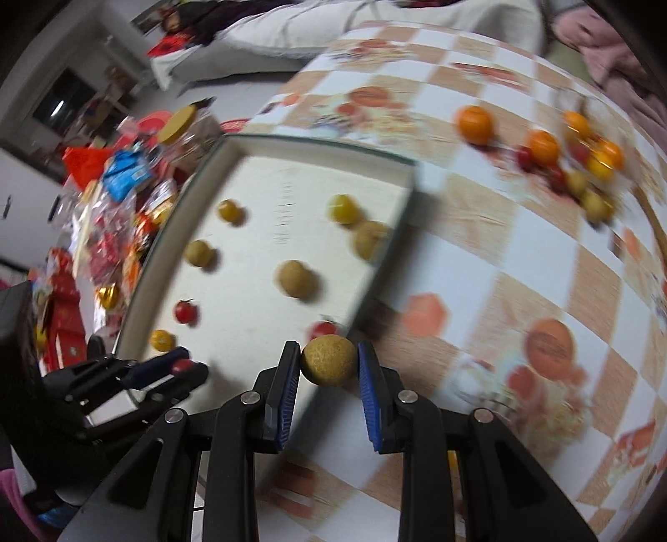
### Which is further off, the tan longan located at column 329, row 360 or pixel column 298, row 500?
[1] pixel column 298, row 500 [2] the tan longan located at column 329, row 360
[1]

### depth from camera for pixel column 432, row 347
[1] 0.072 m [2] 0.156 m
[2]

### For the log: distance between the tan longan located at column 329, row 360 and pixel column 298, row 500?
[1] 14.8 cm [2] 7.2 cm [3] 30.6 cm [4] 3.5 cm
[1]

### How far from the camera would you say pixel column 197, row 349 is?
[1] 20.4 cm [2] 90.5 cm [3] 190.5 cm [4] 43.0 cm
[1]

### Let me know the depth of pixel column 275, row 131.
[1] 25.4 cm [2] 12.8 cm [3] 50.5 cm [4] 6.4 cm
[1]

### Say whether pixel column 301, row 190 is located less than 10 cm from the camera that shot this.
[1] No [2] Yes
[1]

